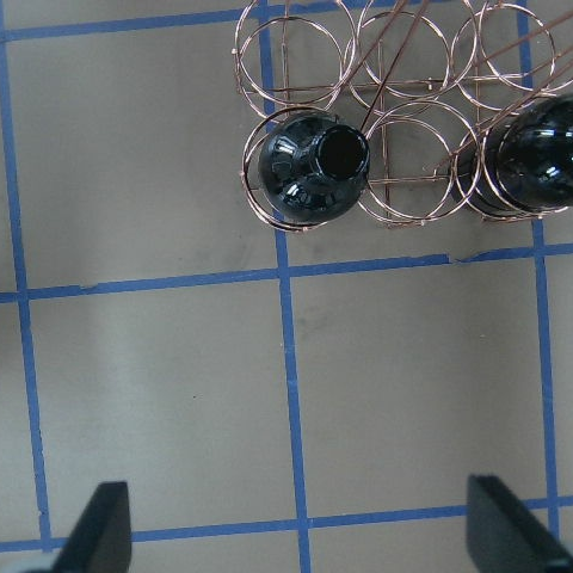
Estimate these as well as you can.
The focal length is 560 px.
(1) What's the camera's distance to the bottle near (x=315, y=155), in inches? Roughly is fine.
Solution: approximately 10 in
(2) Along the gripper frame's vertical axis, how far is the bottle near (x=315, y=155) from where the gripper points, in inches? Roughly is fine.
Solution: up: 4 in
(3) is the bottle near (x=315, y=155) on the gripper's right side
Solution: yes
